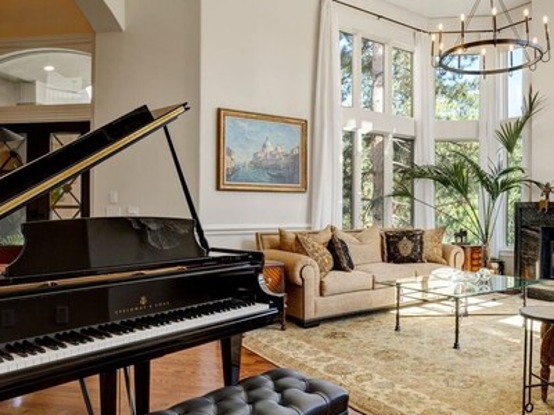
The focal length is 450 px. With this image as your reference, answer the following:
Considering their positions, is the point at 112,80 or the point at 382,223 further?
the point at 382,223

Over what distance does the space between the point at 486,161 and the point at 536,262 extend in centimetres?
179

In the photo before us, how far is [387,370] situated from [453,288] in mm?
1106

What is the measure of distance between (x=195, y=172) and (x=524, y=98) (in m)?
4.81

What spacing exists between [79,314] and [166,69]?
158 inches

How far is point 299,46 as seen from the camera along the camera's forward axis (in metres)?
5.91

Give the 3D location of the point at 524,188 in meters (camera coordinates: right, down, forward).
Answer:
(3.67, -0.28, 6.26)

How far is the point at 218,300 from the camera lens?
231 centimetres

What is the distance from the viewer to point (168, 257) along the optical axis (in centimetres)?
231

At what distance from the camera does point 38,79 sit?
6.53m

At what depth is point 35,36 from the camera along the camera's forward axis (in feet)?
20.8

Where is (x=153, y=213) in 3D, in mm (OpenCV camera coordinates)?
(-1361, 74, 5333)

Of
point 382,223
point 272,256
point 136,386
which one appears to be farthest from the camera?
point 382,223

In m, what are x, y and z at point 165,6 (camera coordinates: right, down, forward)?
(-1.21, -2.26, 5.34)

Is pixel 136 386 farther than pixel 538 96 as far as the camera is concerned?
No

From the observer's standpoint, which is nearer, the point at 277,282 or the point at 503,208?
the point at 277,282

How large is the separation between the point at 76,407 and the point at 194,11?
13.6 ft

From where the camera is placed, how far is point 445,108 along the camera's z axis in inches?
280

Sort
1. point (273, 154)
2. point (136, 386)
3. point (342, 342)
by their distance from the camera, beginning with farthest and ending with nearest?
point (273, 154), point (342, 342), point (136, 386)

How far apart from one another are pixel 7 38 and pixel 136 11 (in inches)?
83.3

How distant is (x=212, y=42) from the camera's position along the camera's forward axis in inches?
208

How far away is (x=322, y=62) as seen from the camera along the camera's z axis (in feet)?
19.5

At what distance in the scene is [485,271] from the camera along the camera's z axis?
421 centimetres
